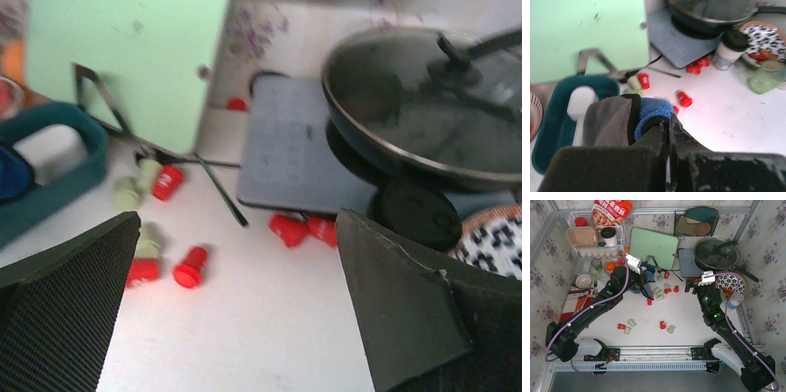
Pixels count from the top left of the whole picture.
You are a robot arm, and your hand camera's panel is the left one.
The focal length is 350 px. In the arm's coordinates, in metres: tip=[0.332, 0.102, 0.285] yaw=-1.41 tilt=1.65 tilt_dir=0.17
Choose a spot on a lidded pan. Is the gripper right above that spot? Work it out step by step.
Lidded pan: at (434, 108)
Where the gripper would land: (234, 389)
Gap right in the picture: about 0.248 m
Gap up in the picture: about 0.277 m
Picture right, in the arm's axes = (cos(yaw), sin(yaw)) = (cos(-1.41), sin(-1.41)) = (0.160, -0.987)
Picture up, in the arm's axes = (-sin(yaw), cos(yaw)) = (0.987, 0.160)
Move = gap right * picture right + gap up * picture up = 0.248 * (0.160, -0.987) + 0.277 * (0.987, 0.160) = (0.313, -0.200) m
Goal = tip + move = (0.332, 0.102) + (0.313, -0.200) = (0.645, -0.098) m
Length of the move = sqrt(0.313^2 + (-0.200)^2) = 0.371 m
Lined up (within 0.02 m)? 0.371 >= 0.02, so no
